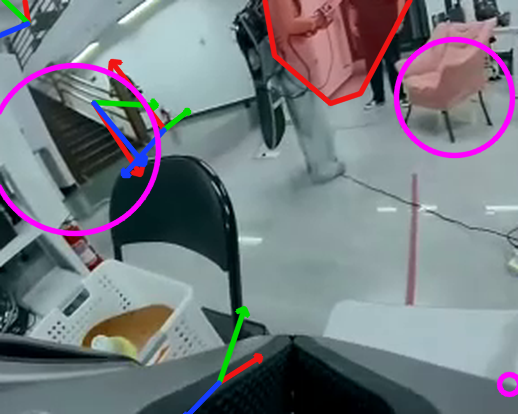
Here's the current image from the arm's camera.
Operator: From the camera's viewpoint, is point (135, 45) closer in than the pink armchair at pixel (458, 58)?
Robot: No.
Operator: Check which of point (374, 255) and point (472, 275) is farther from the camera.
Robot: point (374, 255)
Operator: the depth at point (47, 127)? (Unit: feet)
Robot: 10.2
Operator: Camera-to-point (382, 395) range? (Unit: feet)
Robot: 0.2
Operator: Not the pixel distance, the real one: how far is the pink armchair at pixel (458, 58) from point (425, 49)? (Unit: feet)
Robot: 1.4
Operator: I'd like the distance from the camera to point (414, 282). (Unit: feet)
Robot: 3.1
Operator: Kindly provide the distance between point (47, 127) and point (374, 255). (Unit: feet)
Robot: 13.4
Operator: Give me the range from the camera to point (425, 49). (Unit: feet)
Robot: 6.2
